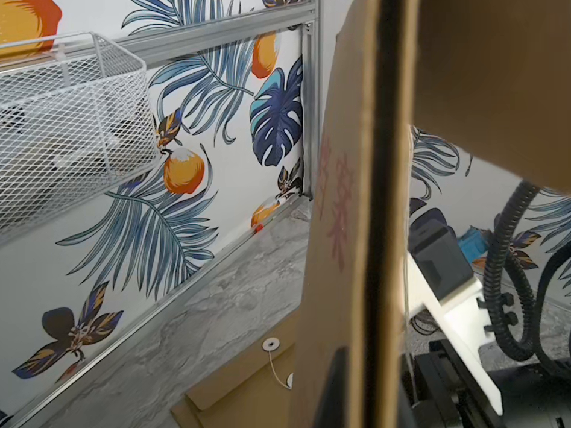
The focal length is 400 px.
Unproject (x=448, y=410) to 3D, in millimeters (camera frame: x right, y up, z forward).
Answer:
(82, -90, 207)

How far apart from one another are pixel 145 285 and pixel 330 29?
0.551 meters

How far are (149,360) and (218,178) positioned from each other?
28.6cm

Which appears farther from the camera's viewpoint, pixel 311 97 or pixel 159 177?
pixel 311 97

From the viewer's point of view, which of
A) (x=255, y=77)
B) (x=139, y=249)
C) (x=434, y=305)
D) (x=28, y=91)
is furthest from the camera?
(x=255, y=77)

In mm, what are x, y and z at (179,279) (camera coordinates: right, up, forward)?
(-177, -100, 797)

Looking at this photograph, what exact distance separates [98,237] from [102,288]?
0.258 feet

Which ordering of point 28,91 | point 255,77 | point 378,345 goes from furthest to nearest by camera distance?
point 255,77
point 28,91
point 378,345

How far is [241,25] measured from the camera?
2.066 ft

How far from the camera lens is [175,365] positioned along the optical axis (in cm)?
65.3

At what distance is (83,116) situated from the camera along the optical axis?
40.1cm

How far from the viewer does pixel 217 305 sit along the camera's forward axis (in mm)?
734

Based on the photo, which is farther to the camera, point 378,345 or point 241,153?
point 241,153

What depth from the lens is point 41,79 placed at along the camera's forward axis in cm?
44.5

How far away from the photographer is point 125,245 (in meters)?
0.674

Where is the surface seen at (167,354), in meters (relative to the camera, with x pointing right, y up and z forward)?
(-0.159, -0.182, 0.668)

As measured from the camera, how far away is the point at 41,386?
65.4cm

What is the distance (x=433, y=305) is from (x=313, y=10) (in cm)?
69.9

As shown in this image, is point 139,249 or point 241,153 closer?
point 139,249

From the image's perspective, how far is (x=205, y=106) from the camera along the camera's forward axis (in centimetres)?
68.9

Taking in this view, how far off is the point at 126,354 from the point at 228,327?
14.0 centimetres

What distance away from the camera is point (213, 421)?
1.893 ft

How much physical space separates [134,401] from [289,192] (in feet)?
1.679
